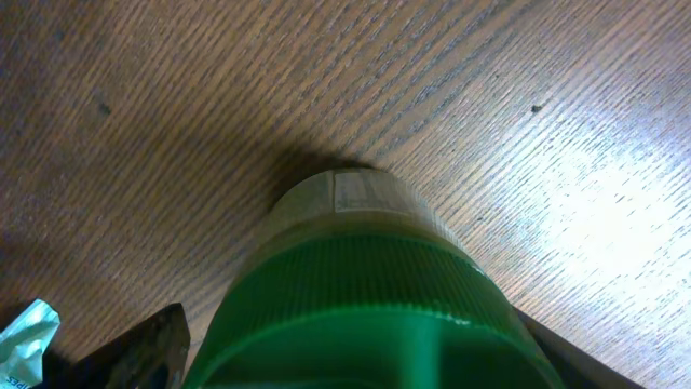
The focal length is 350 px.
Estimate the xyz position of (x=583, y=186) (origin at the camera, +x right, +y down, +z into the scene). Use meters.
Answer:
(0.090, -0.003, 0.129)

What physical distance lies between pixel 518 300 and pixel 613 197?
0.175 feet

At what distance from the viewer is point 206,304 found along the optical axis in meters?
0.140

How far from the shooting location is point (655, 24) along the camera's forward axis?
11.3 cm

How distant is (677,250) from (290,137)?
157mm

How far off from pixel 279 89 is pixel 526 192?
0.317ft

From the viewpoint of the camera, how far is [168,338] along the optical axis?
0.278ft

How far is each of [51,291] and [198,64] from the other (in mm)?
109

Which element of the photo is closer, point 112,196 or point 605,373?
point 605,373

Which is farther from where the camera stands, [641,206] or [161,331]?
[641,206]

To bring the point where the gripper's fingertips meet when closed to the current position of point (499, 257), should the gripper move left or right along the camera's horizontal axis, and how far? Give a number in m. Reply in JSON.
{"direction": "right", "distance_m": 0.062}

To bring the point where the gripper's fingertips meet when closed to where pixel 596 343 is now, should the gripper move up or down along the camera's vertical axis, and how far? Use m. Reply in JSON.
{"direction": "down", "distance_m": 0.030}

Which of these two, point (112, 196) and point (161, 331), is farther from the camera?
point (112, 196)

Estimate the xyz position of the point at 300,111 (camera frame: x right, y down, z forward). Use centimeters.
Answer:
(-1.4, -2.8, 12.0)

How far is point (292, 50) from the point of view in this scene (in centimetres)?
11.4

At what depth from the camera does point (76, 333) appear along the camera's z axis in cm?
14.3

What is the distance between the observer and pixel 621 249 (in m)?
0.137

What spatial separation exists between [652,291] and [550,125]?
0.283 feet

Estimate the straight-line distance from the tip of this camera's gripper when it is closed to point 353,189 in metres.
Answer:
0.037

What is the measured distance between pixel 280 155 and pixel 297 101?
0.020 metres

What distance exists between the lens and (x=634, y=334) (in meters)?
0.149

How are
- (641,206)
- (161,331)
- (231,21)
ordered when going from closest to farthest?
(161,331) < (231,21) < (641,206)

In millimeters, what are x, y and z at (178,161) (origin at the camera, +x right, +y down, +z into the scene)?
(-58, -11, 124)

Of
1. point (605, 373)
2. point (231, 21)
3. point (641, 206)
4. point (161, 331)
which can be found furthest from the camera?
point (641, 206)

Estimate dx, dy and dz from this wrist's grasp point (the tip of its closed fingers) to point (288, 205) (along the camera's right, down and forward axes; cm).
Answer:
(-1.6, -3.1, 1.1)

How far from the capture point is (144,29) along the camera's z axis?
11.1 cm

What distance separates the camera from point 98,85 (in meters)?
0.116
